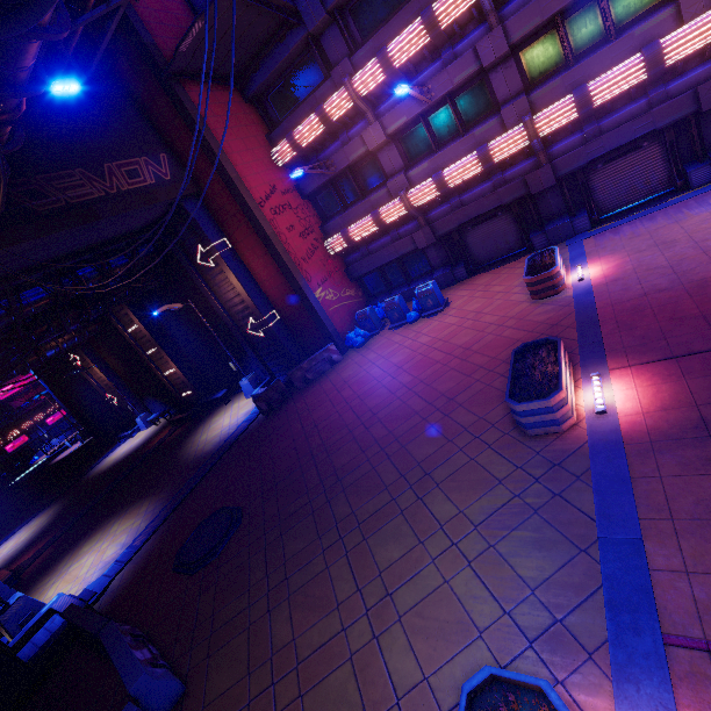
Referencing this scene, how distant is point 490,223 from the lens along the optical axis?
16209 mm

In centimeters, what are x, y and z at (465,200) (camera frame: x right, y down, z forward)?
(466, -660, 1584)

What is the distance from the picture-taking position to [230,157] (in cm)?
1523

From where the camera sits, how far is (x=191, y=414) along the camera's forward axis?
2240cm

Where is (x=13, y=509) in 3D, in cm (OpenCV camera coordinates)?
(-2637, 1185, 2847)

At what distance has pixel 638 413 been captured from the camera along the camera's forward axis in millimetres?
6420

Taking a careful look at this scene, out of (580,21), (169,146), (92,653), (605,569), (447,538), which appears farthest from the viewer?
(169,146)

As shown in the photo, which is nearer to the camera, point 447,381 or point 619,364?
point 619,364

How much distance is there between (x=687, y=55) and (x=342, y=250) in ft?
44.9

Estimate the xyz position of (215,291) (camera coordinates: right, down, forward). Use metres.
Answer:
(-6.75, -3.11, 17.86)

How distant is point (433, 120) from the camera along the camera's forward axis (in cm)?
1508

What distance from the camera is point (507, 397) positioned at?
7.23m

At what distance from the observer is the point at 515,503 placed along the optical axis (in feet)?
20.3

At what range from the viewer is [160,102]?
1441 centimetres

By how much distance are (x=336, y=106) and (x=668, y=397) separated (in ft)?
49.8

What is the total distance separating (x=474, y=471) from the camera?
7.25 meters

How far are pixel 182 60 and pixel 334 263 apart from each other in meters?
9.63

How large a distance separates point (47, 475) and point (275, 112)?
120 feet

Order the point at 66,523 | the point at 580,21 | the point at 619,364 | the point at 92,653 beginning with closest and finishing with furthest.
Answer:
the point at 619,364 → the point at 92,653 → the point at 580,21 → the point at 66,523

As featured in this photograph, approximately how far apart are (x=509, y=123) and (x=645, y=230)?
5.95 metres

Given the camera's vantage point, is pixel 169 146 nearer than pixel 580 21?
No

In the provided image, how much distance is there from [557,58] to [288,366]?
628 inches
